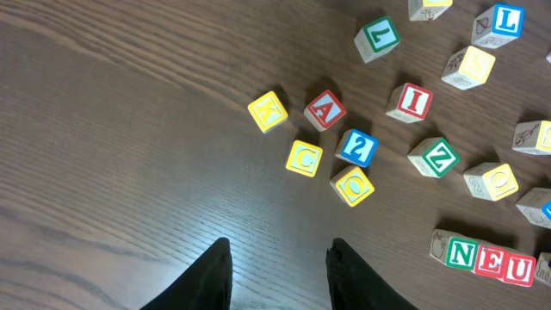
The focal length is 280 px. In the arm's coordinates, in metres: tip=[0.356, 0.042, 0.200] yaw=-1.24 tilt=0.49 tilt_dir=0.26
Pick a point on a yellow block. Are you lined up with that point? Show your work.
Yellow block: at (267, 108)
Going straight down, the gripper lands at: (268, 192)
Offset right in the image: about -0.003 m
Offset up in the image: about 0.084 m
Image right, in the arm's axes = (cos(yaw), sin(yaw)) = (cos(-1.24), sin(-1.24)) = (0.325, -0.946)
Image up, in the arm's axes = (-sin(yaw), cos(yaw)) = (0.946, 0.325)
Move = offset right * image right + offset up * image up = -0.003 * (0.325, -0.946) + 0.084 * (0.946, 0.325) = (0.078, 0.030) m
Goal = tip + move = (0.356, 0.042) + (0.078, 0.030) = (0.434, 0.072) m
Distance to move = sqrt(0.078^2 + 0.030^2) = 0.084 m
Lined up (within 0.02 m)? 0.084 >= 0.02, so no
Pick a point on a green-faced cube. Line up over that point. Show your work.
Green-faced cube: at (377, 38)
Going straight down, the gripper lands at: (268, 192)
Offset right in the image: about 0.105 m
Offset up in the image: about 0.156 m
Image right, in the arm's axes = (cos(yaw), sin(yaw)) = (cos(-1.24), sin(-1.24)) = (0.325, -0.946)
Image up, in the arm's axes = (-sin(yaw), cos(yaw)) = (0.946, 0.325)
Move = offset right * image right + offset up * image up = 0.105 * (0.325, -0.946) + 0.156 * (0.946, 0.325) = (0.182, -0.049) m
Goal = tip + move = (0.356, 0.042) + (0.182, -0.049) = (0.538, -0.007) m
Distance to move = sqrt(0.182^2 + (-0.049)^2) = 0.188 m
Lined up before the move (within 0.02 m)? 0.188 >= 0.02, so no
